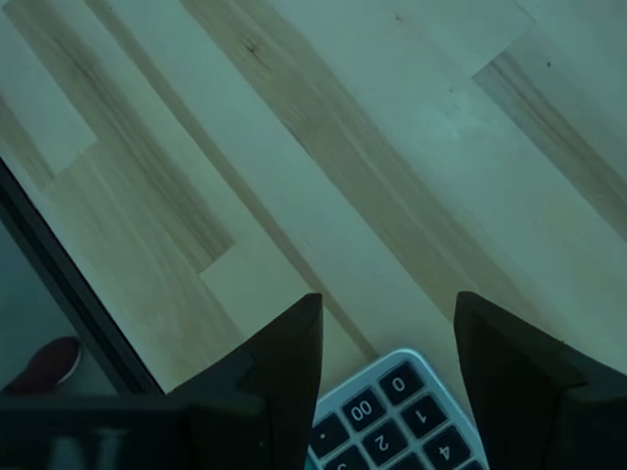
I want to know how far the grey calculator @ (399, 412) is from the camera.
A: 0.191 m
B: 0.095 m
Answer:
A
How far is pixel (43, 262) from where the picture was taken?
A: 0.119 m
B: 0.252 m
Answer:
B
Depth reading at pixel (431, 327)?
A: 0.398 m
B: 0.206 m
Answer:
B
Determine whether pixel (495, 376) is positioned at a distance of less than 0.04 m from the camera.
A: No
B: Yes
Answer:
A
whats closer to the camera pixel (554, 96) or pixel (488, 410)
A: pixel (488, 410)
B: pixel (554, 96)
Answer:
A
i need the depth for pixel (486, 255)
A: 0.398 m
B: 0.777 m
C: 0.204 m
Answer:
C
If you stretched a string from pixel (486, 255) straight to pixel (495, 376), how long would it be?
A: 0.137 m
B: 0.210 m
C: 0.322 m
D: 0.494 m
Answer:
A
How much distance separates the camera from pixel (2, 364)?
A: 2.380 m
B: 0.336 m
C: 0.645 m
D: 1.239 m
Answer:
D
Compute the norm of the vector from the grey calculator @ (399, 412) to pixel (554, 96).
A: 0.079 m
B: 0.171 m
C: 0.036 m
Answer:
B
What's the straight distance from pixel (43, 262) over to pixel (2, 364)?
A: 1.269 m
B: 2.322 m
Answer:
A
